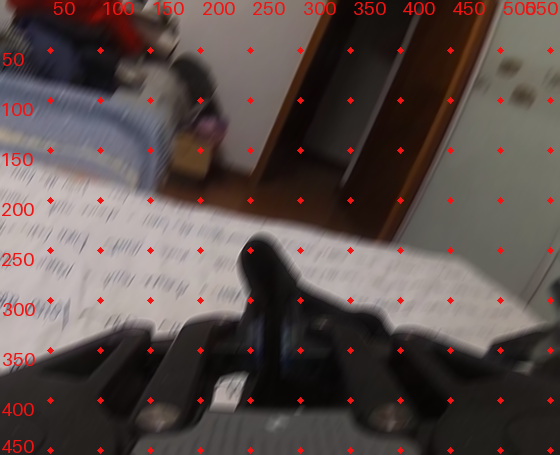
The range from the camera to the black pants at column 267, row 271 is 0.4 feet.
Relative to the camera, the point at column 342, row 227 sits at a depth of 7.7 feet.
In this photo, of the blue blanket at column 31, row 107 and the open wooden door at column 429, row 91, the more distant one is the open wooden door.
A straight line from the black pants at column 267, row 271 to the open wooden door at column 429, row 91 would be 8.0 feet long.
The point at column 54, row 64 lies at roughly 4.3 feet from the camera.
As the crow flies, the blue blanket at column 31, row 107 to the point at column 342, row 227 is 6.1 feet.
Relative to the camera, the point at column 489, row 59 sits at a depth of 4.6 feet.
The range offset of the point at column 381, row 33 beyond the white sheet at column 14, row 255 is 9.6 feet.
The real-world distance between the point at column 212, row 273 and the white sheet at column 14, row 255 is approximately 0.7 feet.
